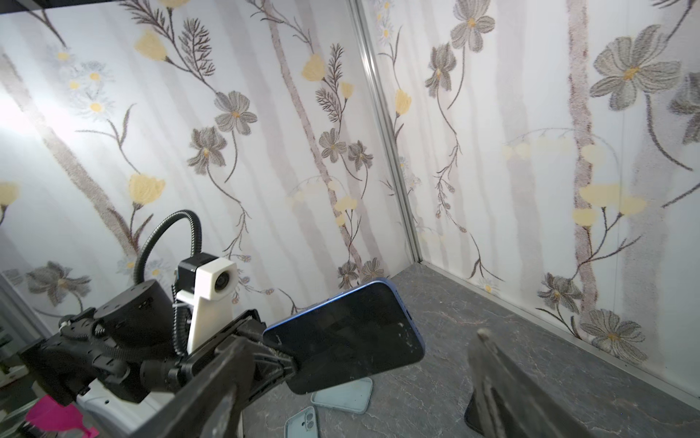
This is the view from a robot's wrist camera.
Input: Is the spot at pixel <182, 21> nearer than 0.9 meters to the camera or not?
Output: yes
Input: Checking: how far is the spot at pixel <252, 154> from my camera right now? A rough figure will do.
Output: 72 centimeters
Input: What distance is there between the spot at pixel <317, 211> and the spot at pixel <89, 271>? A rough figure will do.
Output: 58 centimeters
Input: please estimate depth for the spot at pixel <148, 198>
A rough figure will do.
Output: 63 centimeters
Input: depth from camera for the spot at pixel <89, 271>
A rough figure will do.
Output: 59 centimeters
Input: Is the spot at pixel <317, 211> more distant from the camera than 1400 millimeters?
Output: no
